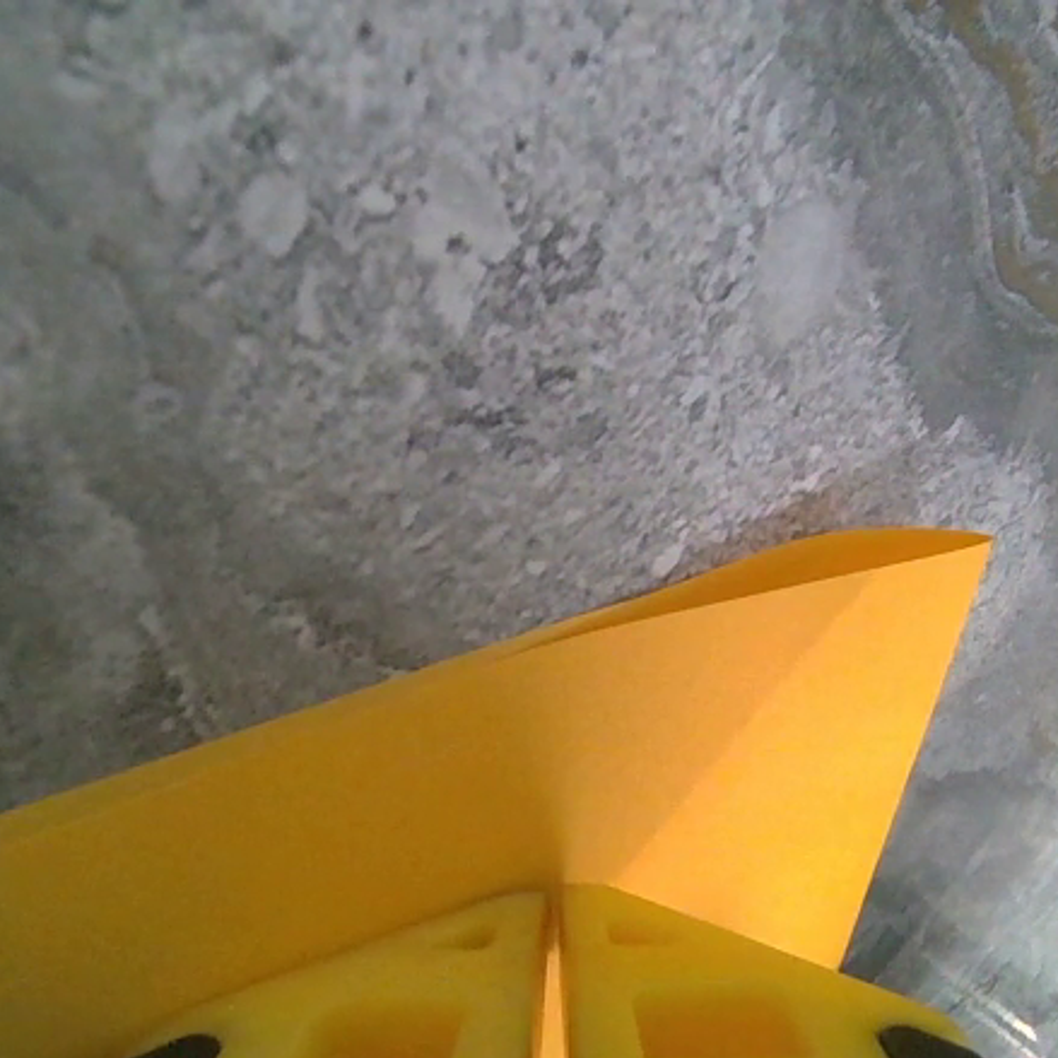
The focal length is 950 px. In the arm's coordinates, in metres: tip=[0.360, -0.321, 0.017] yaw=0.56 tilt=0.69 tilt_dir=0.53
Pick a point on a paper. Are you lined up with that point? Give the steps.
Paper: at (538, 772)
Spot straight below the gripper: (536, 931)
Error right in the picture ≈ -0.002 m
Error up in the picture ≈ 0.023 m
Picture right, in the arm's axes = (cos(yaw), sin(yaw)) = (cos(0.56), sin(0.56)) = (0.847, 0.531)
Picture up, in the arm's axes = (-sin(yaw), cos(yaw)) = (-0.531, 0.847)
Move = error right × picture right + error up × picture up = -0.002 × (0.847, 0.531) + 0.023 × (-0.531, 0.847) = (-0.014, 0.018) m
New position = tip + move = (0.360, -0.321) + (-0.014, 0.018) = (0.346, -0.303) m
Distance to move = √((-0.014)² + 0.018²) = 0.023 m
Lined up (within 0.02 m)? 0.023 ≥ 0.02, so no
